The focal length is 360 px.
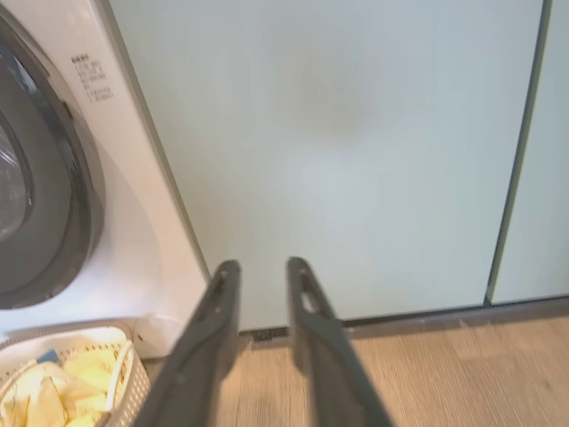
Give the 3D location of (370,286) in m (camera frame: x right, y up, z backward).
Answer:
(0.131, -0.113, -0.549)

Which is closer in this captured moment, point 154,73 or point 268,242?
point 154,73

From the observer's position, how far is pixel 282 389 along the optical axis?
0.585m

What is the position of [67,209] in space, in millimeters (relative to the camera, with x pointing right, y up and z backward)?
(-266, 4, -420)

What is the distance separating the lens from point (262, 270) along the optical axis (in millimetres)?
524

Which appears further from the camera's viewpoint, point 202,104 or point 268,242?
point 268,242

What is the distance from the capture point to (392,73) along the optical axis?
37.8cm

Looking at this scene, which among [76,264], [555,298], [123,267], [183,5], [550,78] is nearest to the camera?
[183,5]

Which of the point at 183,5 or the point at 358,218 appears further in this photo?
the point at 358,218

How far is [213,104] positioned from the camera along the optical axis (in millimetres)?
388

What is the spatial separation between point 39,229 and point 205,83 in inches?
11.80

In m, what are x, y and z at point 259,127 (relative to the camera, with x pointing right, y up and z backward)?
(-0.028, 0.097, -0.404)

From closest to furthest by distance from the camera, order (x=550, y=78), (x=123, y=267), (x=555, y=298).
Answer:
(x=550, y=78) < (x=123, y=267) < (x=555, y=298)

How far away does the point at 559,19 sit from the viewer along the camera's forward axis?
1.155ft

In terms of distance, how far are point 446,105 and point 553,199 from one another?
0.682ft

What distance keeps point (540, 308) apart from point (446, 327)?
165 mm

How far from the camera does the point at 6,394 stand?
47.7 centimetres

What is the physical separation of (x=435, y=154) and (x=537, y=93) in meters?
0.117

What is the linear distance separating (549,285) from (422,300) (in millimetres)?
190

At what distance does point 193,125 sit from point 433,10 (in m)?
0.268

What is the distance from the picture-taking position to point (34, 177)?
41.6 centimetres

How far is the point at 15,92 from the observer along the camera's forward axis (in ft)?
1.144

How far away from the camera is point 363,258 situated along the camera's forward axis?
516 millimetres
